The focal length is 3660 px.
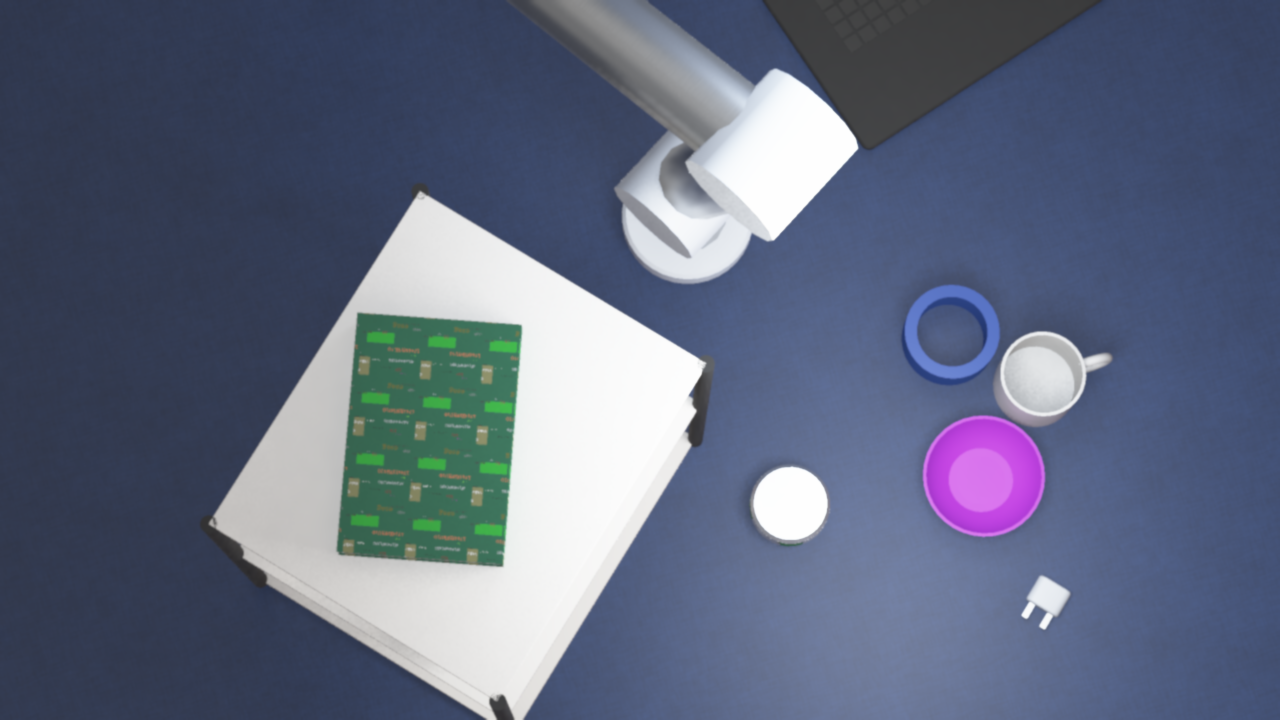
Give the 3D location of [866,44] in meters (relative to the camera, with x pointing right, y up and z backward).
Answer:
(0.248, 0.346, -4.005)

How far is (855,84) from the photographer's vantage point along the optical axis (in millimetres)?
3998

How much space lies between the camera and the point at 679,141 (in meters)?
3.754

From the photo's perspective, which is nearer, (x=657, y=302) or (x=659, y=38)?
(x=659, y=38)

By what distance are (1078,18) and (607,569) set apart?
80.0cm

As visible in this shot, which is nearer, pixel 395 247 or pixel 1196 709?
pixel 395 247

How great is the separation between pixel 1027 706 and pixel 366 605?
84.0 cm

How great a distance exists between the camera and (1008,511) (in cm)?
392.2

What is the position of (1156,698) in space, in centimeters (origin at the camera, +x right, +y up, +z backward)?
(55.1, -36.1, -390.2)

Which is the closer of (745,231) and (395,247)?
(395,247)

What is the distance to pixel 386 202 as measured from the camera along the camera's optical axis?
398.6 centimetres

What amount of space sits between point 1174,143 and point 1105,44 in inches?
5.24

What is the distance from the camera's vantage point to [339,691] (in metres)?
3.898

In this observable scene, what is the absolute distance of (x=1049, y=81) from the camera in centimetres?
401.2

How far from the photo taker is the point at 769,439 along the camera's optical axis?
12.944ft

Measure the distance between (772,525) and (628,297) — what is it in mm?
298

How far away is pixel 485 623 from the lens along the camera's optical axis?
11.179 feet

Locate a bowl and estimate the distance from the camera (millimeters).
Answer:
(983,476), 3936 millimeters

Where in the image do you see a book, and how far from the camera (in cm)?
(429, 439), 340.8 cm
